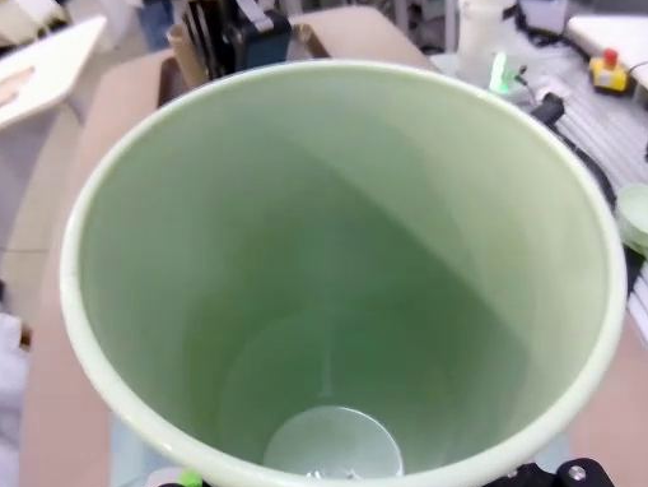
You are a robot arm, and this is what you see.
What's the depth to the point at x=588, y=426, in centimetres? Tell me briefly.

Estimated at 31.2 cm.

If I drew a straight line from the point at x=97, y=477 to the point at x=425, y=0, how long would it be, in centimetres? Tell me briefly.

340.8 cm or so.

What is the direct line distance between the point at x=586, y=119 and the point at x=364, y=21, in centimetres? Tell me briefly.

About 48.9 cm apart.

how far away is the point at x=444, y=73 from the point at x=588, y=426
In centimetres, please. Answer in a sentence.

I'd say 80.9 cm.

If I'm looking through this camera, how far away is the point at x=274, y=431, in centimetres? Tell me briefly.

Estimated at 17.5 cm.

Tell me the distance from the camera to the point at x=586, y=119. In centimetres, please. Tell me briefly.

81.0 cm, roughly.

